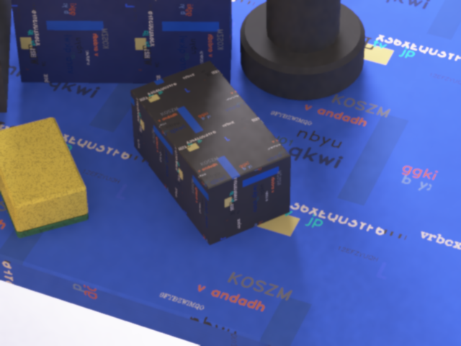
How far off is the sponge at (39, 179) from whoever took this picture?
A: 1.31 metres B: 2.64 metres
A: 1.31 metres
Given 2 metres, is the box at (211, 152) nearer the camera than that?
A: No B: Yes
B: Yes
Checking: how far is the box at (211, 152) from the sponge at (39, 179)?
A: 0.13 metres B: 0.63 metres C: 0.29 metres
A: 0.13 metres
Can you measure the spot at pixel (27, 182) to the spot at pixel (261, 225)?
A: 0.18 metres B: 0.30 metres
A: 0.18 metres
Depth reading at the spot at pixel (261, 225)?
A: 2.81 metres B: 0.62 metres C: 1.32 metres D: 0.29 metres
C: 1.32 metres
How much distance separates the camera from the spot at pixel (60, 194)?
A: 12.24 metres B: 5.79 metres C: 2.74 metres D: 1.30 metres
D: 1.30 metres
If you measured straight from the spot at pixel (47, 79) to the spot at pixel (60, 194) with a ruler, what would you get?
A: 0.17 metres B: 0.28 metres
A: 0.17 metres
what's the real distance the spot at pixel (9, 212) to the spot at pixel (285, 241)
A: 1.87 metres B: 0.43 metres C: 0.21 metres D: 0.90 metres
C: 0.21 metres
